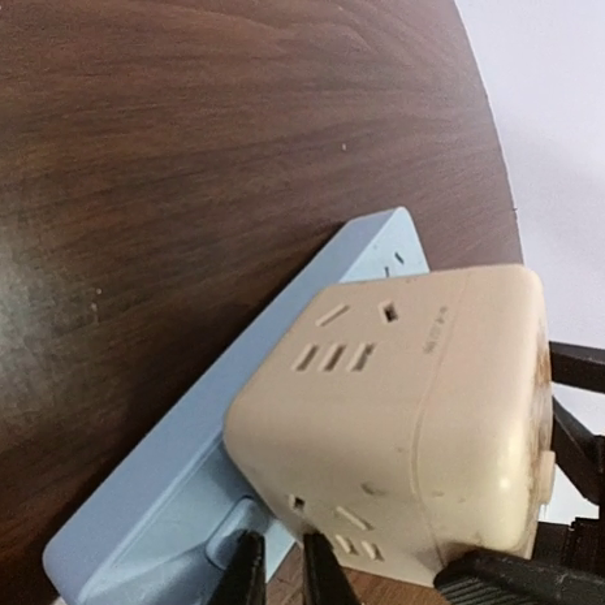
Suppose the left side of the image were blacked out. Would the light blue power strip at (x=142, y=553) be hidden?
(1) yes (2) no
1
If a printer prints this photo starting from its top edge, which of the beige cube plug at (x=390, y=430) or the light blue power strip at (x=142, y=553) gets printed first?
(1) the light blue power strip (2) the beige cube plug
2
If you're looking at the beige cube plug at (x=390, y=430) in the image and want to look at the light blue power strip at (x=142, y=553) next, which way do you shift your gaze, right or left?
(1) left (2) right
1
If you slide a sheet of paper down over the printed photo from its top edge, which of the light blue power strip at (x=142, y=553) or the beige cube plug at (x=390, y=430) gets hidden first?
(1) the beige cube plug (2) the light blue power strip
1
